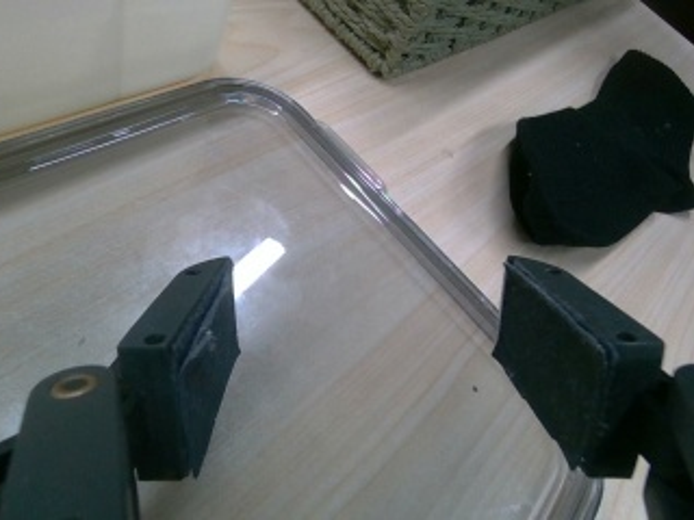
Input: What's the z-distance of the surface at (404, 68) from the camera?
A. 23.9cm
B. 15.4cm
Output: A
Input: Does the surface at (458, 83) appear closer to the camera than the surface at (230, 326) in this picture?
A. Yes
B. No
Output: B
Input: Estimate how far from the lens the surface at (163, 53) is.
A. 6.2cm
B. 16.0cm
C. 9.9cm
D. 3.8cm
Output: B
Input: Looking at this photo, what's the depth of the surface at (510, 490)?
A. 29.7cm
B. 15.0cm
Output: B
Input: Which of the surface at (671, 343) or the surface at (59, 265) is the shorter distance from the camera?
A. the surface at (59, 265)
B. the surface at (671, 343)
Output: A
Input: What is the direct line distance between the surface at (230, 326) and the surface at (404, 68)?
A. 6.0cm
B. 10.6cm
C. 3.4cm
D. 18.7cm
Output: D
